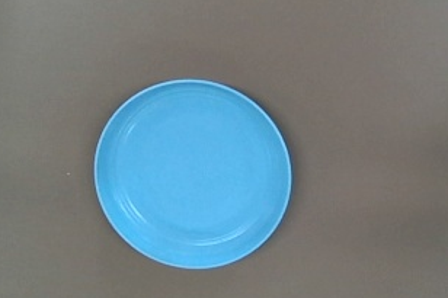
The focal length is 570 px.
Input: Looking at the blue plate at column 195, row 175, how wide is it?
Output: 0.203 meters
